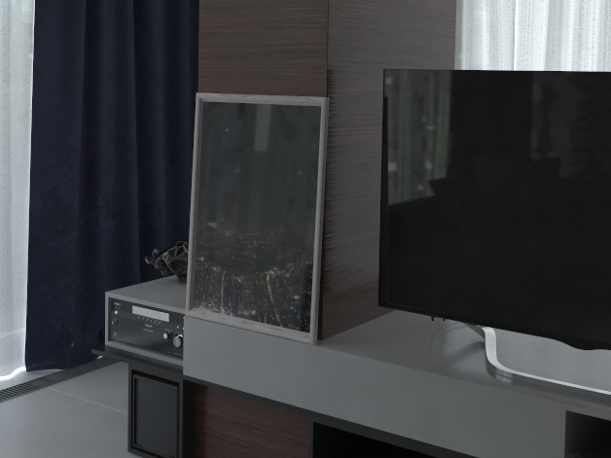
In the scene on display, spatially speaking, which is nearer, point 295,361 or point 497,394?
point 497,394

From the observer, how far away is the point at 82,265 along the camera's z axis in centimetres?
399

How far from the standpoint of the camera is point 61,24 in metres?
3.67

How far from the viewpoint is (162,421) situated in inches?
114

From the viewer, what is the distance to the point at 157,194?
4.18 metres

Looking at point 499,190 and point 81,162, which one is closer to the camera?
point 499,190

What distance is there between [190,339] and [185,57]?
1.87 metres

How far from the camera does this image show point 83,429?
10.5 feet

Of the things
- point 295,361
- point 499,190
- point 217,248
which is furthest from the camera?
point 217,248

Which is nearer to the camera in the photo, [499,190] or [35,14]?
[499,190]

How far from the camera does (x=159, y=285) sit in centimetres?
318

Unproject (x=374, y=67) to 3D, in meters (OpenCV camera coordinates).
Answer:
(0.21, -0.49, 2.60)

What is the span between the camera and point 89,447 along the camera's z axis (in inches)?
120

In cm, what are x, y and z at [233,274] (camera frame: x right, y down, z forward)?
(-21, 14, 266)

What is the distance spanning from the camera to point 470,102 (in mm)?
2312

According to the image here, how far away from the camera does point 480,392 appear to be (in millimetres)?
2186

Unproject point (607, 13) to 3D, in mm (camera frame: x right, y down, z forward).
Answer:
(1213, -862, 3312)

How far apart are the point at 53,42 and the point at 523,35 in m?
2.00

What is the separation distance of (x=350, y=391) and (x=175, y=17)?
2.41 meters

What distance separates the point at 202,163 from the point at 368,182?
1.71 feet

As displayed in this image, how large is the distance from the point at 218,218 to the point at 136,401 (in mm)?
722

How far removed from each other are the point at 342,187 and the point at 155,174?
72.0 inches

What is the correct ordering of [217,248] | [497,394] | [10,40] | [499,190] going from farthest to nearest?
[10,40] → [217,248] → [499,190] → [497,394]
